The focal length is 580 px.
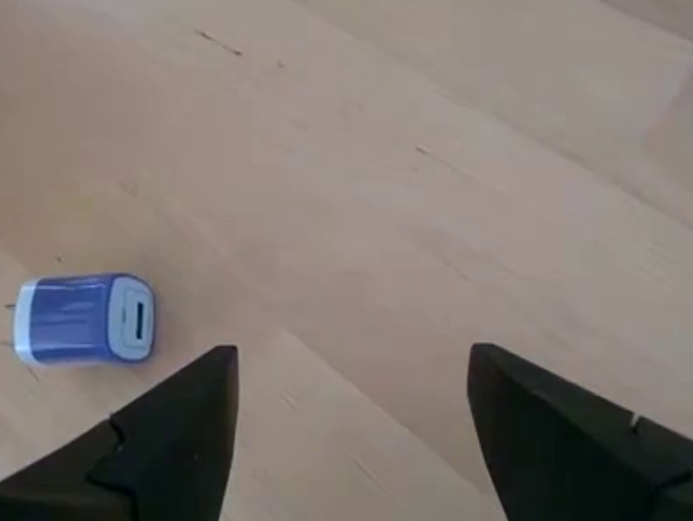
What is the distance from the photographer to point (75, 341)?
6.87 inches

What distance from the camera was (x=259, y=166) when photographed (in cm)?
20.3

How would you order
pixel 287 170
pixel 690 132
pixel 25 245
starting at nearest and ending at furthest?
pixel 690 132, pixel 287 170, pixel 25 245

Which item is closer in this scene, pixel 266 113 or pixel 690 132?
pixel 690 132

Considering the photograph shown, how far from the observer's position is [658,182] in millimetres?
171

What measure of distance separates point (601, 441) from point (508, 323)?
4.12 inches

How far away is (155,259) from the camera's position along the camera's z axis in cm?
20.5

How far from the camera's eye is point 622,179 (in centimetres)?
17.4

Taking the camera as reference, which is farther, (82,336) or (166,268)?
(166,268)

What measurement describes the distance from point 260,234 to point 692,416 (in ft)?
0.447

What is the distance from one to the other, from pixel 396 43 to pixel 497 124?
0.150 feet

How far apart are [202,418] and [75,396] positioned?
0.485 ft

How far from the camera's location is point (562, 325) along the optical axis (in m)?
0.169

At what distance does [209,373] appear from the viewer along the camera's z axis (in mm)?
89

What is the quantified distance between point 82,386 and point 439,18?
0.178 metres

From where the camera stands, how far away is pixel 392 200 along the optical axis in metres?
0.189

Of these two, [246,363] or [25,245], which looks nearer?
[246,363]

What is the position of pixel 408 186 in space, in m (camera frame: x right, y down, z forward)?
(0.020, -0.024, 0.189)

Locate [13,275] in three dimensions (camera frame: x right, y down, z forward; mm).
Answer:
(-132, 6, 219)

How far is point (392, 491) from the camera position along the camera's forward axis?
0.170m

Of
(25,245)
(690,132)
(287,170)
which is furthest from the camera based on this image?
(25,245)

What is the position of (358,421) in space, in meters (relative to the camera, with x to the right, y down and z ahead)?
(0.004, 0.049, 0.177)

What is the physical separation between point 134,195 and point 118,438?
0.162m
